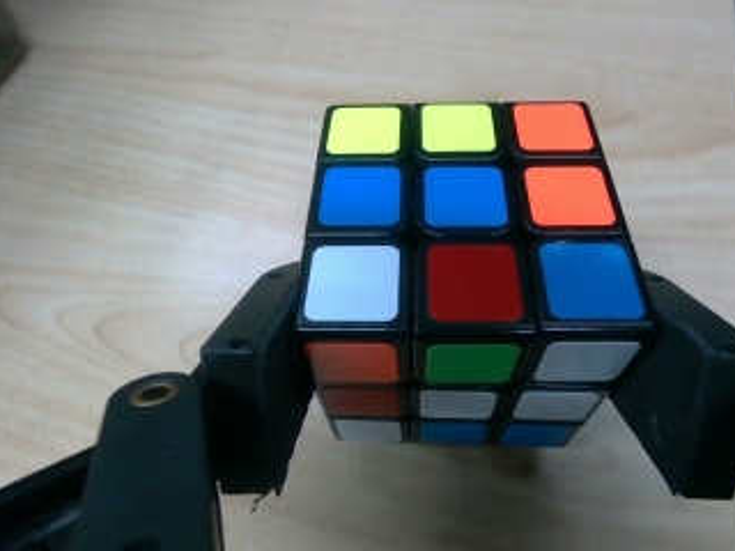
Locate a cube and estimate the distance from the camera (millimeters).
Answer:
(472,269), 72 millimeters

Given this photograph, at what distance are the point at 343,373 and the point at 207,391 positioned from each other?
0.069 feet

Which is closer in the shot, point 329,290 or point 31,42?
point 329,290

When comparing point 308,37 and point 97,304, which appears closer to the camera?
point 97,304

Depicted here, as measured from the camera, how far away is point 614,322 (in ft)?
0.217

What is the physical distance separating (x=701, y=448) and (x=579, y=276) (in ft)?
0.092

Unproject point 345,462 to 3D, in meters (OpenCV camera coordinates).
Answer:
(-0.005, 0.050, 0.133)

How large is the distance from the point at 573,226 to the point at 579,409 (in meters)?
0.035

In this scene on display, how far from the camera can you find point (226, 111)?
209 mm

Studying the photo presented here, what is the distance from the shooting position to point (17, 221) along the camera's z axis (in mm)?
191

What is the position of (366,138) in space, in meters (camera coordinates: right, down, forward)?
(0.000, -0.024, 0.087)

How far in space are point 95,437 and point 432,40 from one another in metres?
0.196

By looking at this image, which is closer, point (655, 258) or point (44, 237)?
point (655, 258)

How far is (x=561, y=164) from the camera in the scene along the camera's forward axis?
0.263 feet

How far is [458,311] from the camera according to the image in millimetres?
69

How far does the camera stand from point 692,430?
6.3 centimetres

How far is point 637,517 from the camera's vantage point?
0.116m

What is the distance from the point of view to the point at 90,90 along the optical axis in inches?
8.93
